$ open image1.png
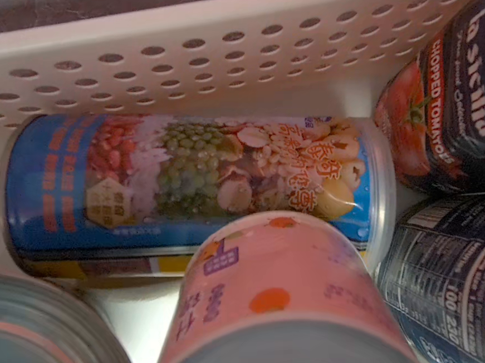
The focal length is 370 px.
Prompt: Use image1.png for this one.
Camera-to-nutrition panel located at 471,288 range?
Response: ~0.11 metres.

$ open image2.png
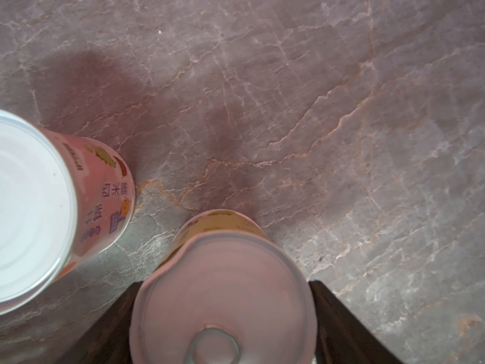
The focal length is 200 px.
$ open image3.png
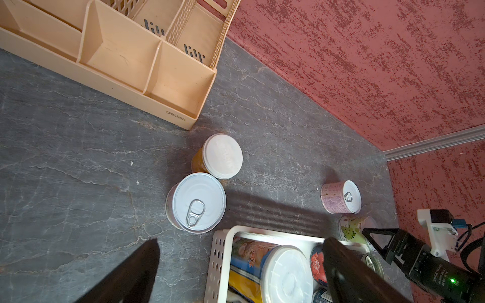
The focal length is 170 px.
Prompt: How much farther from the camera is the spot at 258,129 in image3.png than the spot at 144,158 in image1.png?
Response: 0.27 metres.

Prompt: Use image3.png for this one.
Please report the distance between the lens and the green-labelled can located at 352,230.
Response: ~0.43 metres.

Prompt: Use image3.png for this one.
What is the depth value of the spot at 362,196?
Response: ~0.56 metres.

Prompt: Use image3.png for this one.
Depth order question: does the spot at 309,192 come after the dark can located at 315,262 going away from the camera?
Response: Yes.

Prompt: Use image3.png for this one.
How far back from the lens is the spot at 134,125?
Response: ~0.28 metres.

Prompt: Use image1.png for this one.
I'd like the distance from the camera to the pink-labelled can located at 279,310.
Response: ~0.08 metres.

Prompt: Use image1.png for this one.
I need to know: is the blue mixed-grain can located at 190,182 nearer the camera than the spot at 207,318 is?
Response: No.

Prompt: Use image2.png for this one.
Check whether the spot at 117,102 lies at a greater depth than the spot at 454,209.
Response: No.

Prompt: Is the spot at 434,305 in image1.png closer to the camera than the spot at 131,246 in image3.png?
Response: Yes.

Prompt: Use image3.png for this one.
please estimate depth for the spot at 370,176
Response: ~0.63 metres.

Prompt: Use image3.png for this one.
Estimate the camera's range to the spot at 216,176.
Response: ~0.25 metres.

